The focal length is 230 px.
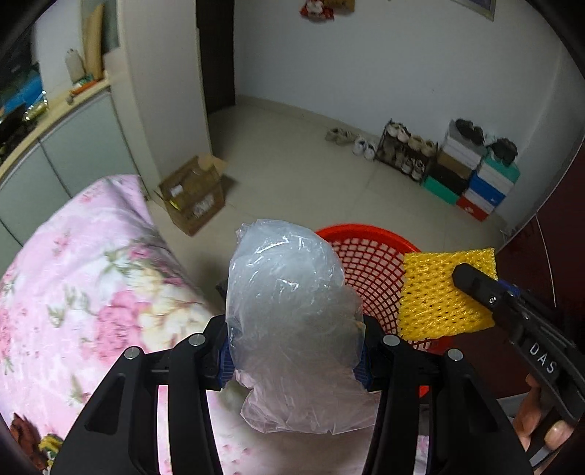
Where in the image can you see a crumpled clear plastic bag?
(289, 314)

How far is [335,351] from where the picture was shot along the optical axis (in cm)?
7.9

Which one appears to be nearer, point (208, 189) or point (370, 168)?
point (208, 189)

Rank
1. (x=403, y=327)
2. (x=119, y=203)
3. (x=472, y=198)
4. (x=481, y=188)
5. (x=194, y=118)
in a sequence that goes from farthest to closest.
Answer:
(x=472, y=198)
(x=481, y=188)
(x=194, y=118)
(x=119, y=203)
(x=403, y=327)

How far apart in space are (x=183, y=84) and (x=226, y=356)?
985 mm

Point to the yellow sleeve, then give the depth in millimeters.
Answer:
[435, 292], 136 millimeters

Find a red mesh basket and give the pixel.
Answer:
[369,263]

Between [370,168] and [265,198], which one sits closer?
[265,198]

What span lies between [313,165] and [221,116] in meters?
1.111

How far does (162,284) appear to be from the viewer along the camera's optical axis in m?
0.181

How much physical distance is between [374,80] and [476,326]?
1.743 metres

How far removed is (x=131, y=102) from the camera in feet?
1.801

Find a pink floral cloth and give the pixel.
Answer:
(73, 285)

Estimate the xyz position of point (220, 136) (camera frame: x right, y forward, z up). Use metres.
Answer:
(-0.553, 1.549, 0.822)

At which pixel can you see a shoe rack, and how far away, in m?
[406, 154], 1.343 m

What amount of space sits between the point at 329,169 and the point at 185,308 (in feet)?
4.453

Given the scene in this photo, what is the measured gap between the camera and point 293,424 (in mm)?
85

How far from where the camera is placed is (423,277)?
145 mm

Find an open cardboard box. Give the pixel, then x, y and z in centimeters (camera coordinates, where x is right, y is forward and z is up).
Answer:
[194, 197], at (-42.4, 90.7, 19.7)

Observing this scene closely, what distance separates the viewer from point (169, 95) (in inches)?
25.26

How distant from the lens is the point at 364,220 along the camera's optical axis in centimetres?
115.4

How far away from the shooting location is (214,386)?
6.1 centimetres

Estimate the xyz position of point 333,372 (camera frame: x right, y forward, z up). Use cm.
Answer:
(1.6, 7.8, -5.1)
